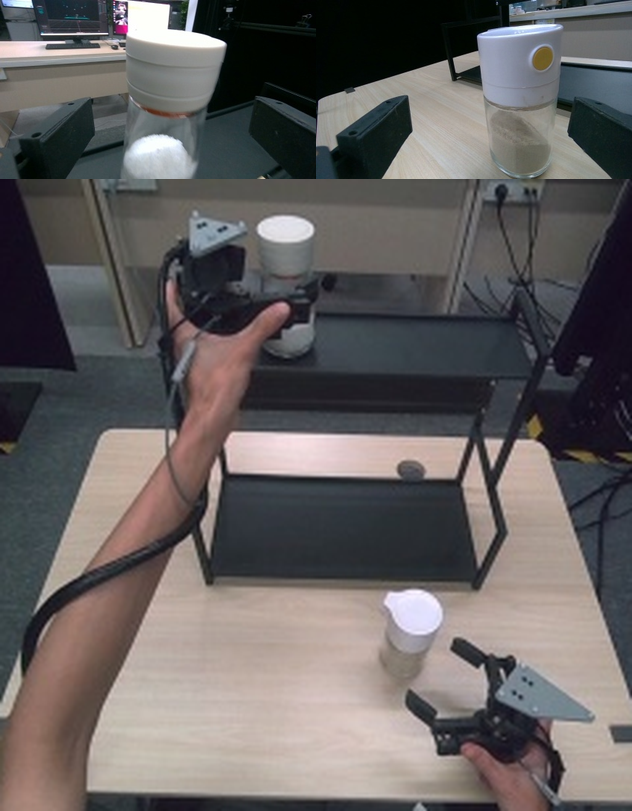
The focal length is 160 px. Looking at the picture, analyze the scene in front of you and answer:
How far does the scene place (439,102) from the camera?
12.62 inches

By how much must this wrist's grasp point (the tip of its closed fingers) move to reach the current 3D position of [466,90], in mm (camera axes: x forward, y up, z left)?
(245, 4, 24)

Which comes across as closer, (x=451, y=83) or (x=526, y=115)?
(x=526, y=115)

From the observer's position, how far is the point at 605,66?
1.165 ft

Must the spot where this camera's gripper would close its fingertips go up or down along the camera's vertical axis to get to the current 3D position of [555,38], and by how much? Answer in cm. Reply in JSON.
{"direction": "up", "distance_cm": 3.9}

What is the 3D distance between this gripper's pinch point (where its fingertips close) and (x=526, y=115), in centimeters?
3.3

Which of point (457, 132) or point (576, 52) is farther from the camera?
point (576, 52)

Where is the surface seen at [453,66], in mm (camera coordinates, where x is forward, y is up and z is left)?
(410, 59, 51)

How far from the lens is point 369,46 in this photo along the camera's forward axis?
1.099 m

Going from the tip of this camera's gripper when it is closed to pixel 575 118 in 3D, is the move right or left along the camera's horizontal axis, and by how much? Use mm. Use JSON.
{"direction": "right", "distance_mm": 47}

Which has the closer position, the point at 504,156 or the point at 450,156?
the point at 504,156

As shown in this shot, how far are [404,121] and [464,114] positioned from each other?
0.609 feet

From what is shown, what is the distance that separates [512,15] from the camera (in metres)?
1.757

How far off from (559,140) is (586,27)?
60.09 inches

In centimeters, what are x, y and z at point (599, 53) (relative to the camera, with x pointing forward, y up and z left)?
(133.5, 29.9, -104.5)

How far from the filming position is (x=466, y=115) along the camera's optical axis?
0.871 ft

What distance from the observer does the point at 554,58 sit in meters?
0.106

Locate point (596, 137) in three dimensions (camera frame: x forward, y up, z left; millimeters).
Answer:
(76, -23, -58)

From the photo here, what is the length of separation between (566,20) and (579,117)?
165.1 cm

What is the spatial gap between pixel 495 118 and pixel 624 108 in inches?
8.27

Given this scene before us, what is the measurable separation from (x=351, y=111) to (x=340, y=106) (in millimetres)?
62

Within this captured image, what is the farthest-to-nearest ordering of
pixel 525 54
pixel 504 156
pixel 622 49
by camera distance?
1. pixel 622 49
2. pixel 504 156
3. pixel 525 54

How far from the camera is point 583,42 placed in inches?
54.52

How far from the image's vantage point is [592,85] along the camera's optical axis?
295 millimetres

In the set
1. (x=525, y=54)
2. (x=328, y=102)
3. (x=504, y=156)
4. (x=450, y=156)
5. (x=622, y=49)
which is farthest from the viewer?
(x=622, y=49)

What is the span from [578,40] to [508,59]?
163.4 centimetres

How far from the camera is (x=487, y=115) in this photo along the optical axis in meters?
0.139
